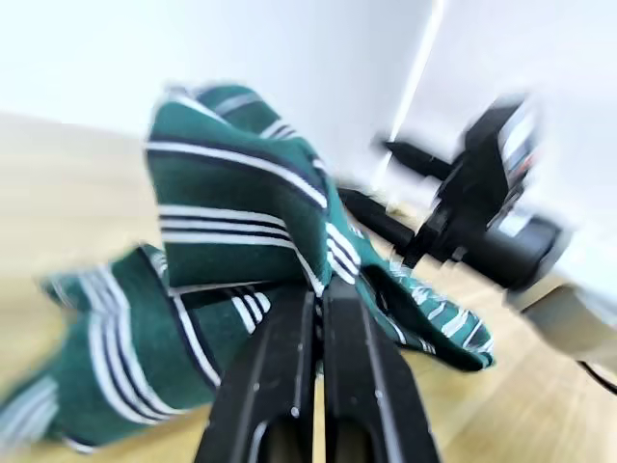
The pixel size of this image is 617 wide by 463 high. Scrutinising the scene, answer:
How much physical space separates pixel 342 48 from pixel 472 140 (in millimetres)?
754

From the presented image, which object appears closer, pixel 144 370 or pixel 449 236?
pixel 144 370

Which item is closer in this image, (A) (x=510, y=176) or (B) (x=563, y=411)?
(A) (x=510, y=176)

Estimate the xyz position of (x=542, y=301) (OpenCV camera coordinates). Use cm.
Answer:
(13.6, 3.0, 17.4)

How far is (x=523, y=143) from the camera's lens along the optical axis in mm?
147

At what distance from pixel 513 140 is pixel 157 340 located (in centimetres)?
18.2

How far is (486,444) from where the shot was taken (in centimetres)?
19.4

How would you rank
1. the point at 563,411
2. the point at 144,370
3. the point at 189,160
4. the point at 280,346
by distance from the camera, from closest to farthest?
the point at 280,346, the point at 189,160, the point at 144,370, the point at 563,411

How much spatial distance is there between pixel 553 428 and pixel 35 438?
1.072 feet

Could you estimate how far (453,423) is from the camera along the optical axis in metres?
0.200

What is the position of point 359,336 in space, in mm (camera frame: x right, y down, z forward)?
(10, 19, 65)

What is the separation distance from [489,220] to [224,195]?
155 millimetres

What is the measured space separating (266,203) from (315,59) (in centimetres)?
77.1

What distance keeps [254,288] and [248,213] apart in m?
0.027

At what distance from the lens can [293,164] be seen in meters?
0.080

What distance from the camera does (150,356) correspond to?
0.118 m

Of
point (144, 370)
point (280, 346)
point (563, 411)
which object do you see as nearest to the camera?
point (280, 346)

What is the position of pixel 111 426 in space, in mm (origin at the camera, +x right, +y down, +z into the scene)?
(-85, 75, 123)

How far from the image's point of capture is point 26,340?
155 millimetres

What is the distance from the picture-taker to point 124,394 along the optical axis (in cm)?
12.0

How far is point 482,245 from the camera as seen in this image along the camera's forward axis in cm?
17.8

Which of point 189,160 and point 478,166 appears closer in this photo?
point 189,160

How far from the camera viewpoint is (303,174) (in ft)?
0.261
